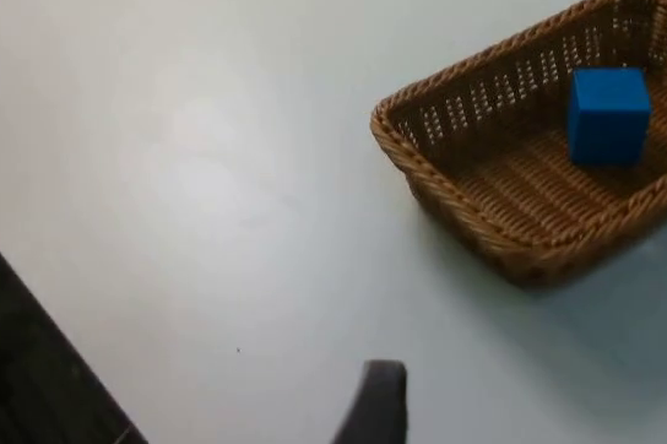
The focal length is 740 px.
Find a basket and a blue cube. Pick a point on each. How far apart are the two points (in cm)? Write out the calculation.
Basket: at (473, 134), depth ≈ 60.1 cm
Blue cube: at (609, 112), depth ≈ 53.5 cm
Gap in the image plane ≈ 8.8 cm
Depth gap = 60.1 − 53.5 = 6.6 cm
Distance = √(gap in the image plane² + depth gap²) = √(8.8² + 6.6²) = 11.0 cm
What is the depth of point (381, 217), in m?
0.57
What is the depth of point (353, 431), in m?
0.09
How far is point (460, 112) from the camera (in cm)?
58.9
